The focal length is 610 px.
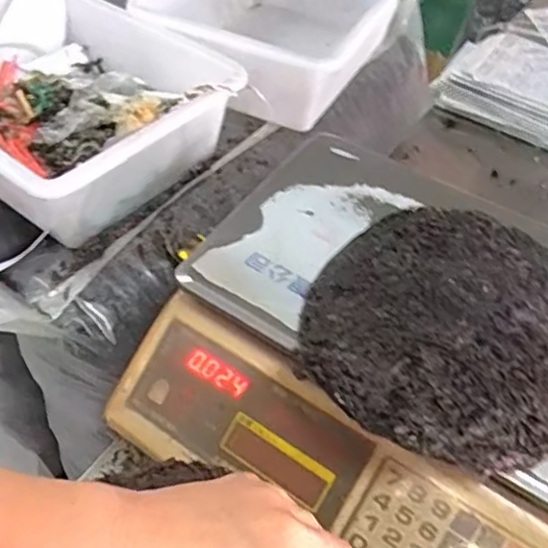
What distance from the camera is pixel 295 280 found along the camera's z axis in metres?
0.477

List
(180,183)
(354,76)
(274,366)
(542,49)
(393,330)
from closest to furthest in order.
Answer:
(393,330) → (274,366) → (180,183) → (354,76) → (542,49)

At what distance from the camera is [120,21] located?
2.425 feet

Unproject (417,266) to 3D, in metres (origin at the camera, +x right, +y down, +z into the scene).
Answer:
(0.104, -0.005, 0.450)

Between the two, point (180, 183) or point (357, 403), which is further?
point (180, 183)

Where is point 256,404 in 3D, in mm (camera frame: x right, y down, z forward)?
(-14, 98, 460)

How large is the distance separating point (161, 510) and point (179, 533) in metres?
0.013

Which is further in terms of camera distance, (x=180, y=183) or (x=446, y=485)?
(x=180, y=183)

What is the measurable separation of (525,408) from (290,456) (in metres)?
0.163

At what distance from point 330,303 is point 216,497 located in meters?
0.195

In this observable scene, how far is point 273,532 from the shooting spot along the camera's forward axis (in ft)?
0.834

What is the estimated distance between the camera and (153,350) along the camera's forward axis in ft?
1.596

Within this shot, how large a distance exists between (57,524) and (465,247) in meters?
0.337

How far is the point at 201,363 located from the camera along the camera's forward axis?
475 mm

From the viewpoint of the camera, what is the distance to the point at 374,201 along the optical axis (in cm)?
53.9

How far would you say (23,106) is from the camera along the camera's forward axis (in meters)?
0.676

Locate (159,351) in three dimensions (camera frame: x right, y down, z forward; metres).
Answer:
(-0.092, 0.062, 0.484)

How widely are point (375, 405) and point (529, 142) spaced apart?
84.4cm

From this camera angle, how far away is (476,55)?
3.840 ft

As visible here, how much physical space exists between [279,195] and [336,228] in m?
0.060

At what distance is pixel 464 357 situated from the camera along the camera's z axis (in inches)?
15.74

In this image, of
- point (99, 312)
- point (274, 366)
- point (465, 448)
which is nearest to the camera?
point (465, 448)

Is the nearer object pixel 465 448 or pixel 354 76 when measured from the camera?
pixel 465 448
